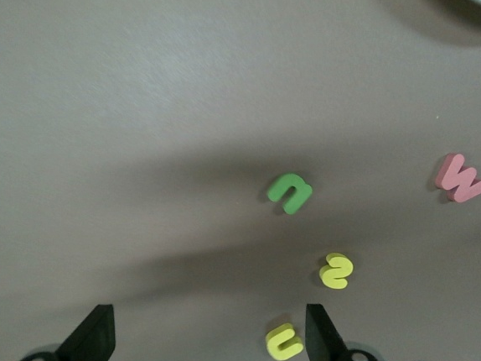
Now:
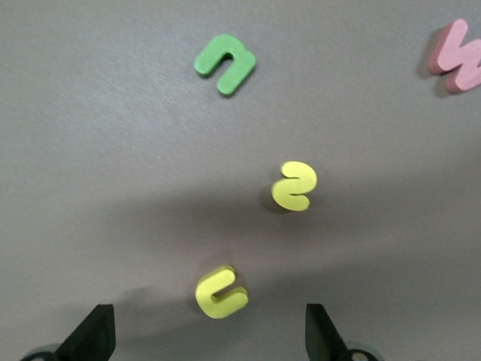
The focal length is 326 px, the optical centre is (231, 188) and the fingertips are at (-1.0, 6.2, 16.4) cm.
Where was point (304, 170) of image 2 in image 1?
[344, 262]
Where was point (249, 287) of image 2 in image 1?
[302, 337]
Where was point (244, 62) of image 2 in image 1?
[304, 192]
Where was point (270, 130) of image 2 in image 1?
[320, 234]
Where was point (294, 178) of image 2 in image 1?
[337, 267]
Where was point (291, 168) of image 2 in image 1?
[335, 261]
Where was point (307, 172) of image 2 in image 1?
[347, 263]
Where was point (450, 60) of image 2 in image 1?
[451, 182]
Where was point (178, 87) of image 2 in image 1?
[253, 207]
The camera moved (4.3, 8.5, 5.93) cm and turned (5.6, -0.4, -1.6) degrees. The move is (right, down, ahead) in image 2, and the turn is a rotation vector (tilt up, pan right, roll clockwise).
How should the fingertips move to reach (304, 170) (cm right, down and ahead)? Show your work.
Match in image 1: (344, 262)
Lens distortion: small
Without the rotation = (344, 262) rotated by (-5.6, 0.4, 1.6) degrees = (347, 300)
Shift in y = 300 - 170 = 130 px
Pixels from centre = 300 - 188 = 112 px
Depth = (focal length · move down - pixels from centre · move ahead) / shift = (326 · 8.5 - 112 · 5.93) / 130 = (2771 - 664.16) / 130 = 2106.84 / 130 = 16.2 cm
Right of the camera = (x - centre x) · depth / focal length = (304 - 231) · 16.2 / 326 = 3.6 cm
Down from the camera = (y - centre y) · depth / focal length = (170 - 188) · 16.2 / 326 = -0.9 cm
Offset = (right, down, depth) - fingertips = (3.6, -0.9, 16.2) - (-1.0, 6.2, 16.4) = (4.6, -7.1, -0.2) cm
Would closing now pinch that exact spot? no
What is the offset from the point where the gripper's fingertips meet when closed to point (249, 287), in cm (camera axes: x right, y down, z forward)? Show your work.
Match in image 1: (302, 337)
Lens distortion: small
Without the rotation = (302, 337) rotated by (-5.6, 0.4, 1.6) degrees = (303, 380)
Shift in y = 380 - 287 = 93 px
Pixels from centre = 380 - 188 = 192 px
Depth = (focal length · move down - pixels from centre · move ahead) / shift = (326 · 8.5 - 192 · 5.93) / 93 = (2771 - 1138.56) / 93 = 1632.44 / 93 = 17.6 cm
Right of the camera = (x - centre x) · depth / focal length = (249 - 231) · 17.6 / 326 = 1.0 cm
Down from the camera = (y - centre y) · depth / focal length = (287 - 188) · 17.6 / 326 = 5.3 cm
Offset = (right, down, depth) - fingertips = (1.0, 5.3, 17.6) - (-1.0, 6.2, 16.4) = (2.0, -0.9, 1.2) cm
Would closing now pinch that exact spot? maybe
